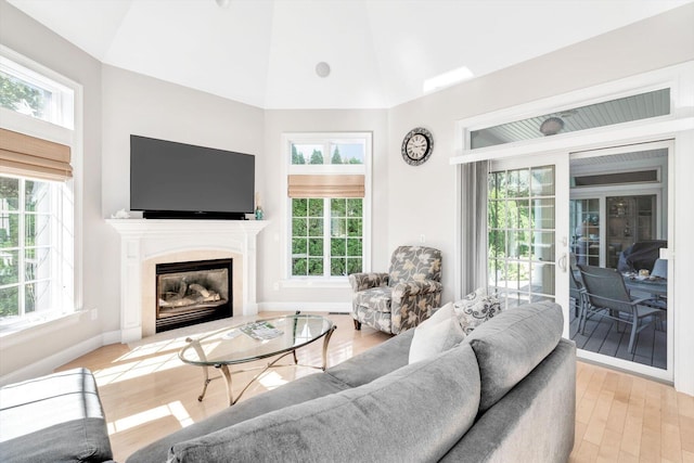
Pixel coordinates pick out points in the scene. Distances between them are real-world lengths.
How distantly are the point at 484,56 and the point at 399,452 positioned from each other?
382 cm

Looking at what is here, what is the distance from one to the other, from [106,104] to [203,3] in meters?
1.49

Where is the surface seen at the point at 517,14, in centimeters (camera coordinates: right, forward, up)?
(157, 298, 199)

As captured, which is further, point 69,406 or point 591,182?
point 591,182

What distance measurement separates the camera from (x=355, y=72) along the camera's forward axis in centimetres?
430

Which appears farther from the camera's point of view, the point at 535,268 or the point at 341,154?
the point at 341,154

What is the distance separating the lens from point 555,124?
3152 millimetres

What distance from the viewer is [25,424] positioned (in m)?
1.28

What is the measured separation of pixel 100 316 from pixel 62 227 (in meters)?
1.00

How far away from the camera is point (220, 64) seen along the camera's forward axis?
4023 mm

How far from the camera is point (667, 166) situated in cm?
265

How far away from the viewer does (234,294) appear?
4434 mm

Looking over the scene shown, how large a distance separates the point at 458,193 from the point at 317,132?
2153 mm

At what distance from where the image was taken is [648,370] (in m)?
2.69

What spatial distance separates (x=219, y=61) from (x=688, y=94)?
4.53 meters

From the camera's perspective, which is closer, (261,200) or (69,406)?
(69,406)

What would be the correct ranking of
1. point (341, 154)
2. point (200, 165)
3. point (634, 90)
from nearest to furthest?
point (634, 90)
point (200, 165)
point (341, 154)

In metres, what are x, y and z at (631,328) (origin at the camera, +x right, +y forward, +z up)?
(2.69, 3.06, -0.91)

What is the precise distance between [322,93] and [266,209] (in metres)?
1.82

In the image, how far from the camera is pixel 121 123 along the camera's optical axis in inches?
140

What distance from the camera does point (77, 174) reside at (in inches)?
124

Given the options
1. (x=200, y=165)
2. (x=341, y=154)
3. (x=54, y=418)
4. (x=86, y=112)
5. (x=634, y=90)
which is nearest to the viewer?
(x=54, y=418)

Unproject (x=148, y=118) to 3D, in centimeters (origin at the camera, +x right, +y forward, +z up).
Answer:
(-229, 373, 130)
